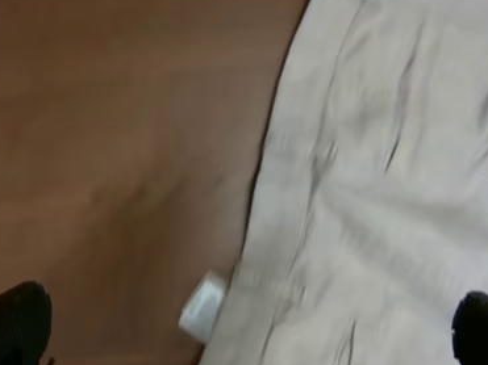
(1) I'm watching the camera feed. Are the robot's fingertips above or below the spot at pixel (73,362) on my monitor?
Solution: above
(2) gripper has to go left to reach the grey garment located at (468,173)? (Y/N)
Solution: N
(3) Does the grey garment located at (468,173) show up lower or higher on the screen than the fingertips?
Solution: higher
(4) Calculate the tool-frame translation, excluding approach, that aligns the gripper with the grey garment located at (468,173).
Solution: right: 172 millimeters, down: 92 millimeters
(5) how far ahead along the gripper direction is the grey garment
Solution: 232 millimeters
